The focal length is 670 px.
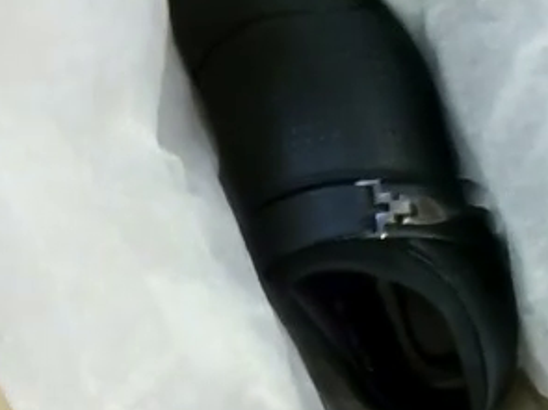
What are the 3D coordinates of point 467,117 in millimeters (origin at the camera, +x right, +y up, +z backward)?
(76, 36, -260)

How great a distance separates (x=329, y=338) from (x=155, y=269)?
0.105m

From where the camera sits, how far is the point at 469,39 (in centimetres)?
24.7

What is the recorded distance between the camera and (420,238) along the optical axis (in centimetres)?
26.2

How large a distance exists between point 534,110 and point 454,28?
4.4 cm

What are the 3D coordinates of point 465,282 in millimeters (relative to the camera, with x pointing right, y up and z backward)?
(79, -32, -271)

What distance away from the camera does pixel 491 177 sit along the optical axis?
262 mm

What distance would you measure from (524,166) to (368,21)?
3.34 inches

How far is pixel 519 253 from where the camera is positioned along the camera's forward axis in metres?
0.270

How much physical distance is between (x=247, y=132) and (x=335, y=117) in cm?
3.7

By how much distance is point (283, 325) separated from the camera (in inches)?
11.27

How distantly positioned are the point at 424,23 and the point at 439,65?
0.062ft

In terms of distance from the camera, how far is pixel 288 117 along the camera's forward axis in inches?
10.60

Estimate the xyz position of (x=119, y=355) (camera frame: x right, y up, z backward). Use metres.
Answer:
(-0.052, -0.049, -0.217)

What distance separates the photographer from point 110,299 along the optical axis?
0.212m

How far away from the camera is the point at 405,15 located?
10.10 inches

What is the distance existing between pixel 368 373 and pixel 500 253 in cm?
8.3

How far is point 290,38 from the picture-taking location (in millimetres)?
268
